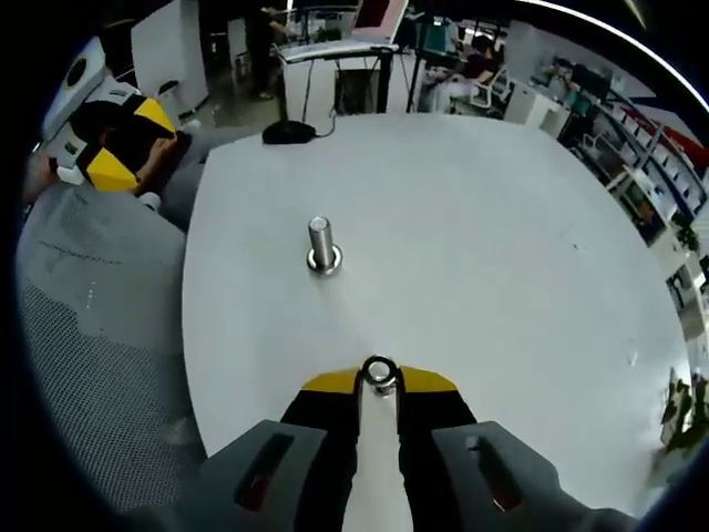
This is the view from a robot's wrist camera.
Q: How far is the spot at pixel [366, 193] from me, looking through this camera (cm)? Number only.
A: 31.5
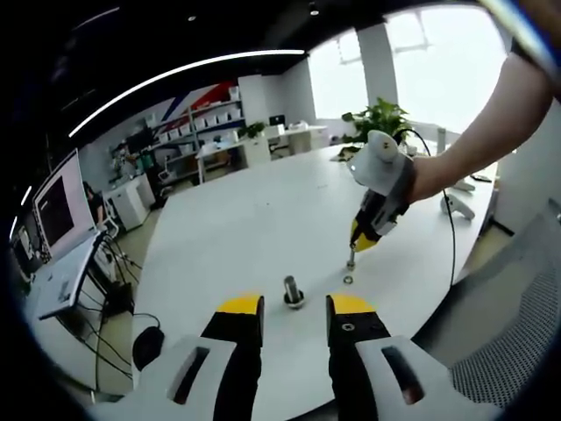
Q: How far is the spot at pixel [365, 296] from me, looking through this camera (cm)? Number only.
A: 29.0
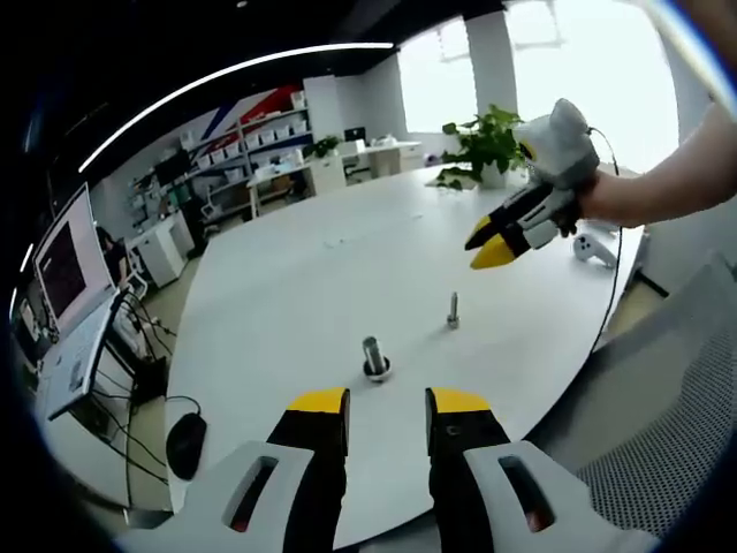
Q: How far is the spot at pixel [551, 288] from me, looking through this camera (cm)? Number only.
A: 38.4
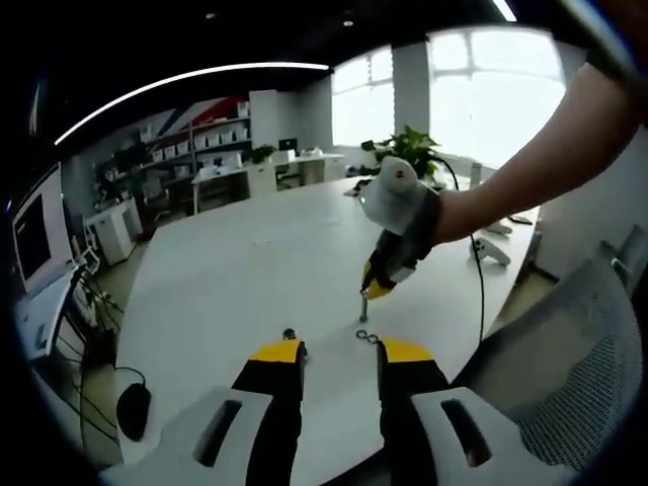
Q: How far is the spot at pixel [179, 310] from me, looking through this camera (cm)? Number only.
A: 36.9
